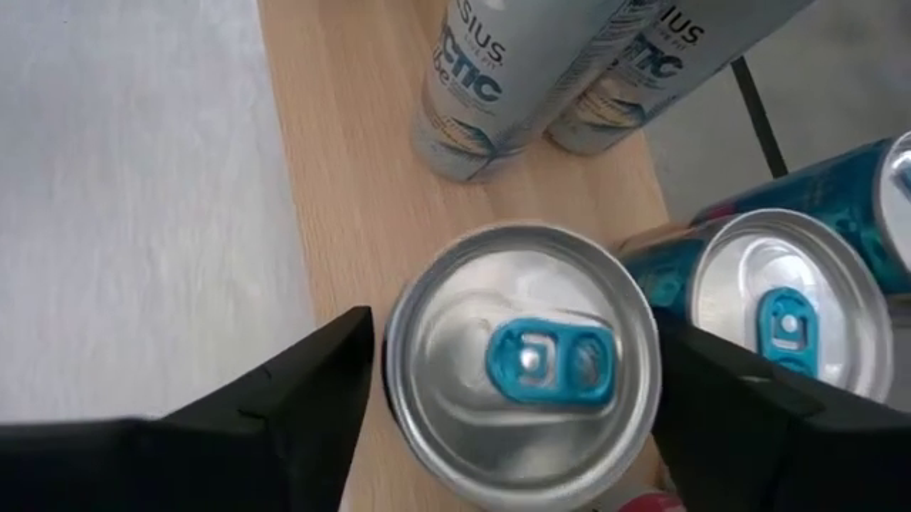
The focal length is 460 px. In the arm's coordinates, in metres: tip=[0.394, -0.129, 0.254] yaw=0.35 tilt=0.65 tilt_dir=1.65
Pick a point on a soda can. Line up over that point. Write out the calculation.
Soda can: at (524, 361)
Going straight down, the gripper lands at: (496, 332)
Error right in the image ~ -0.002 m
Error up in the image ~ -0.008 m
Image right, in the arm's axes = (cos(yaw), sin(yaw)) = (cos(0.35), sin(0.35)) = (0.939, 0.343)
Image up, in the arm's axes = (-sin(yaw), cos(yaw)) = (-0.343, 0.939)
Move = error right * image right + error up * image up = -0.002 * (0.939, 0.343) + (-0.008) * (-0.343, 0.939) = (0.001, -0.008) m
Goal = tip + move = (0.394, -0.129) + (0.001, -0.008) = (0.395, -0.137) m
Distance to move = sqrt(0.001**2 + (-0.008)**2) = 0.008 m
Lined up already (within 0.02 m)? 0.008 < 0.02, so yes
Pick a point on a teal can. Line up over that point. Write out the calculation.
Teal can: at (776, 307)
Going straight down, the gripper lands at: (496, 332)
Error right in the image ~ 0.060 m
Error up in the image ~ 0.005 m
Image right, in the arm's axes = (cos(yaw), sin(yaw)) = (cos(0.35), sin(0.35)) = (0.939, 0.343)
Image up, in the arm's axes = (-sin(yaw), cos(yaw)) = (-0.343, 0.939)
Move = error right * image right + error up * image up = 0.060 * (0.939, 0.343) + 0.005 * (-0.343, 0.939) = (0.055, 0.025) m
Goal = tip + move = (0.394, -0.129) + (0.055, 0.025) = (0.449, -0.104) m
Distance to move = sqrt(0.055**2 + 0.025**2) = 0.060 m
Lined up already (within 0.02 m)? 0.060 >= 0.02, so no
